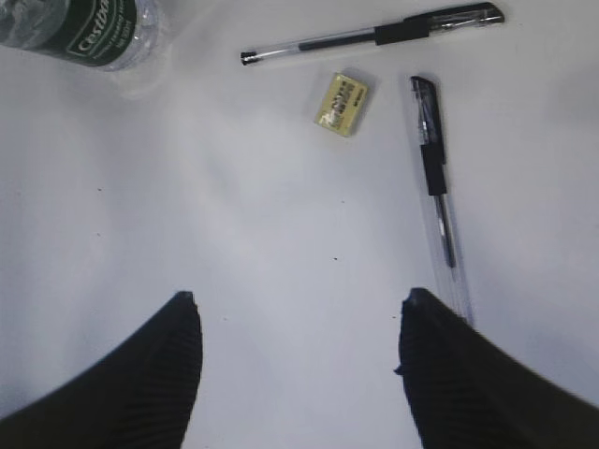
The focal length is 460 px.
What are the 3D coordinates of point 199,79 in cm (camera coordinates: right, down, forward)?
(-6.7, -8.3, 30.3)

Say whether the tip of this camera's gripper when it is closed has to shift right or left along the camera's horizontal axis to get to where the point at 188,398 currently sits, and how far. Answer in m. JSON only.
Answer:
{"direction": "left", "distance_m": 0.025}

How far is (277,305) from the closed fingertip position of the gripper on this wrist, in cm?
19.2

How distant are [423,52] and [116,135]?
21.2cm

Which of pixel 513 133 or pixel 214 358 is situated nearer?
pixel 513 133

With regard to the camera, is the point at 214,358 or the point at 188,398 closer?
the point at 188,398

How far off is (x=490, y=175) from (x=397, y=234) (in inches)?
2.47

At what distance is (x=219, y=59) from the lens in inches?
11.71

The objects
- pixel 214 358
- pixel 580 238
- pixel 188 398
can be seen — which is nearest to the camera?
pixel 188 398

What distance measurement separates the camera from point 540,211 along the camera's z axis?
0.258 m

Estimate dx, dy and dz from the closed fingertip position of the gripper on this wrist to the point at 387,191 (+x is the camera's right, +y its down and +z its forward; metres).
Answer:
(0.053, -0.035, 0.158)

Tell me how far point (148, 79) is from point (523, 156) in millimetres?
241

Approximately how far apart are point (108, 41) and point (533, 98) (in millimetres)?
239

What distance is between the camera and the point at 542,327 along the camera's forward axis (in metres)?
0.265

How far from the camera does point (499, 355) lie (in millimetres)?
85

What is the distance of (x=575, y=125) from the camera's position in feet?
0.814

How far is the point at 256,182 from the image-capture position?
30.1 centimetres

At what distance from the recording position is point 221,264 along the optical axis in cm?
31.6

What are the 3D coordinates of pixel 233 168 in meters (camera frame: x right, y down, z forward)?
(-0.045, -0.025, 0.304)

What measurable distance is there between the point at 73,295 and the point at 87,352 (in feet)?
0.151

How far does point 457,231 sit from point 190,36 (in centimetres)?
20.8

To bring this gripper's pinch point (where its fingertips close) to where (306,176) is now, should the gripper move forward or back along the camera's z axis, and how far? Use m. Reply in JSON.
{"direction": "forward", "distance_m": 0.170}

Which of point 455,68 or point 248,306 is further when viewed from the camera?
point 248,306

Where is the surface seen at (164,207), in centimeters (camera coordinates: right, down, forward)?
(-9.6, 0.0, 32.2)

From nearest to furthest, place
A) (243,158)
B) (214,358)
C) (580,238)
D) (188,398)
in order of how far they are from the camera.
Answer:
(188,398) → (580,238) → (243,158) → (214,358)

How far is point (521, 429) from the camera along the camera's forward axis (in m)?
0.062

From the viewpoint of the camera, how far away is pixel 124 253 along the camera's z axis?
1.104 ft
